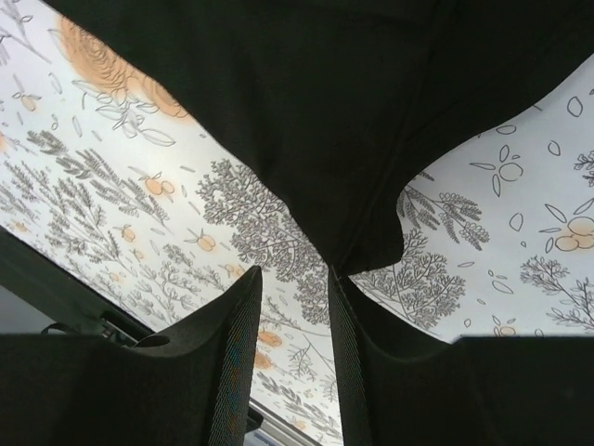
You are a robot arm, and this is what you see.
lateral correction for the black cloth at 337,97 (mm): right 17
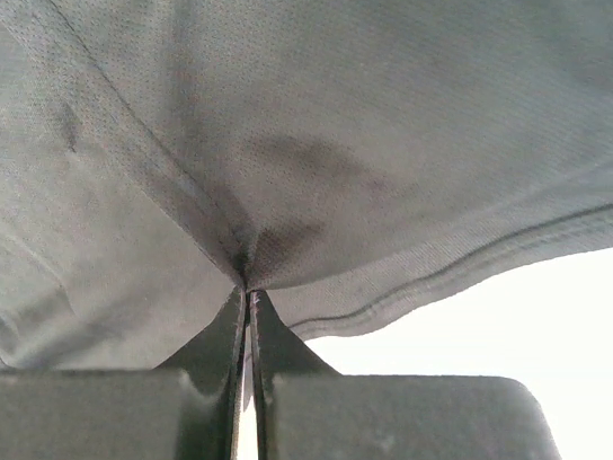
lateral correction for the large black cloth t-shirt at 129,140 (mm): left 42
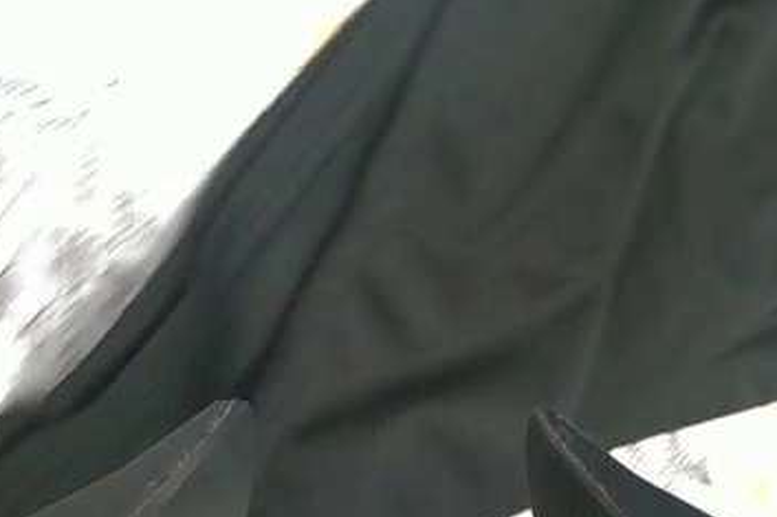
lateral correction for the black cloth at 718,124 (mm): right 108
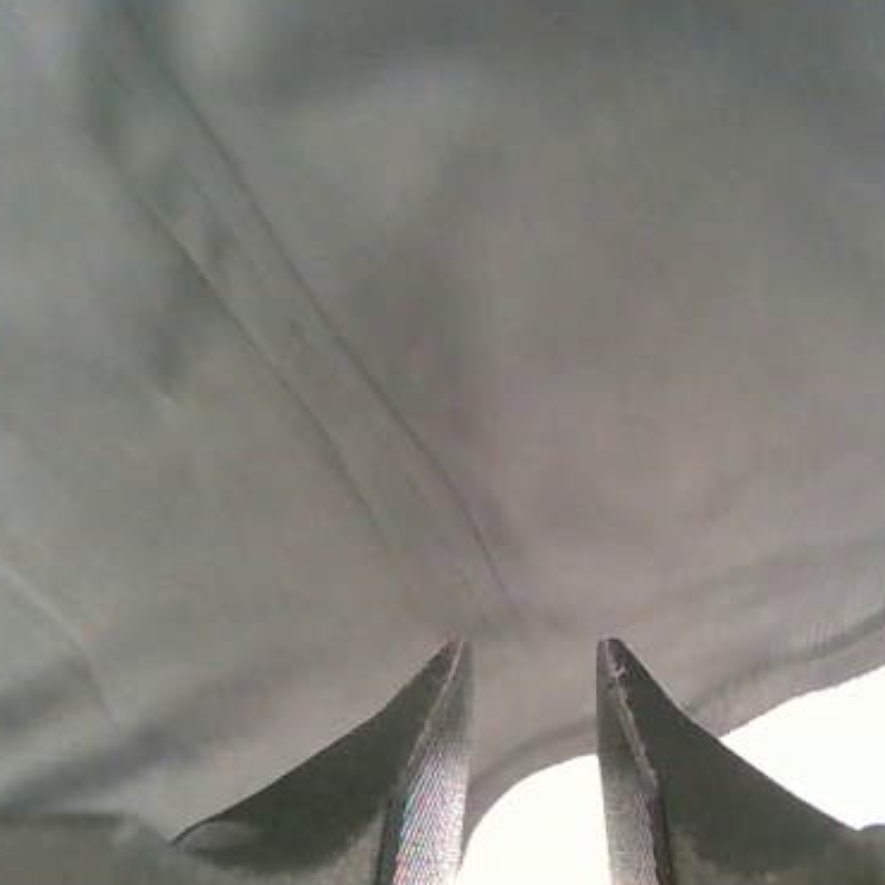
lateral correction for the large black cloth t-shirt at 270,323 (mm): left 46
